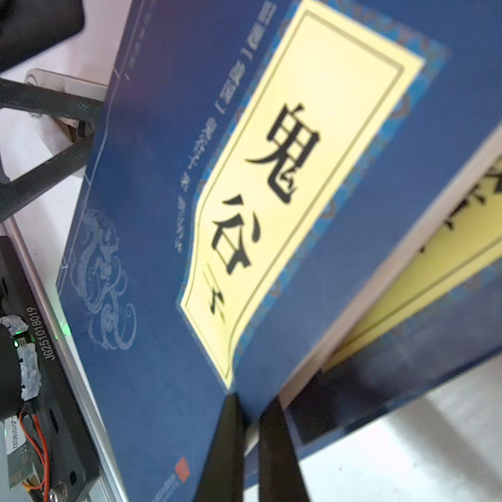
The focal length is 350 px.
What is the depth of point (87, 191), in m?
0.17
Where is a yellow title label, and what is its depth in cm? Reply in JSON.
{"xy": [336, 80], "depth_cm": 7.7}
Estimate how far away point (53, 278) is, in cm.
25.4
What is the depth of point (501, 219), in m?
0.07
